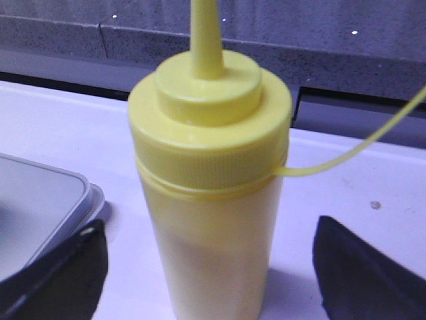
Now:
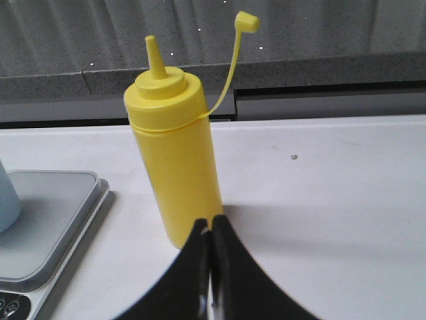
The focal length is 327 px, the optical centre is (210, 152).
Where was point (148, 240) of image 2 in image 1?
[142, 303]
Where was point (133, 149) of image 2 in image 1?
hidden
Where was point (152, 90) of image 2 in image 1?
[190, 104]
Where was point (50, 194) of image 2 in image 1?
[17, 200]
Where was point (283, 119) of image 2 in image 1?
[361, 139]
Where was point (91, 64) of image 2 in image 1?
[114, 16]
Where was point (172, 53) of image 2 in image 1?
[224, 19]
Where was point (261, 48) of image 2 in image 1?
[355, 33]
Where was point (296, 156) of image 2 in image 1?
[379, 204]
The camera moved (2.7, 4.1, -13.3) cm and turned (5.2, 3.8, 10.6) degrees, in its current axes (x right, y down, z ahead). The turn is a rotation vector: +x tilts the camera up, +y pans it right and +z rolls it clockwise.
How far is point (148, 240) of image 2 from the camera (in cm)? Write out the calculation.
In image 1: (142, 303)
Lens distortion: small
Without the rotation = (142, 303) rotated by (-5.2, -3.8, -10.6) degrees = (149, 356)
Disparity in y = 356 - 240 = 116 px
Pixels from centre = 356 - 152 = 204 px
Depth = (focal length * move down - pixels from centre * move ahead) / disparity = (327 * 4.1 - 204 * (-13.3)) / 116 = (1340.7 - (-2713.2)) / 116 = 4053.9 / 116 = 34.9 cm
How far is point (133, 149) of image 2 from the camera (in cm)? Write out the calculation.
In image 1: hidden, so can't triangulate
Depth by eye ~ 49.3 cm
